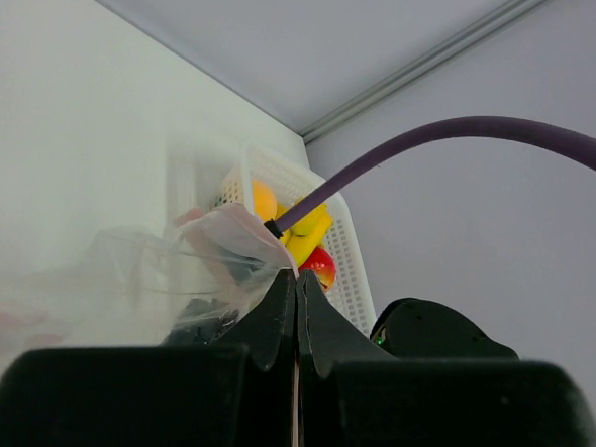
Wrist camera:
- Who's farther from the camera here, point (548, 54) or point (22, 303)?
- point (548, 54)
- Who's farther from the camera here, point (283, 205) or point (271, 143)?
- point (271, 143)
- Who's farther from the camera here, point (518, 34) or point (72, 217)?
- point (518, 34)
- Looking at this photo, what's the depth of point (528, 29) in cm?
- approx. 71.1 cm
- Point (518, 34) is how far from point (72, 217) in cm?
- approx. 78.6 cm
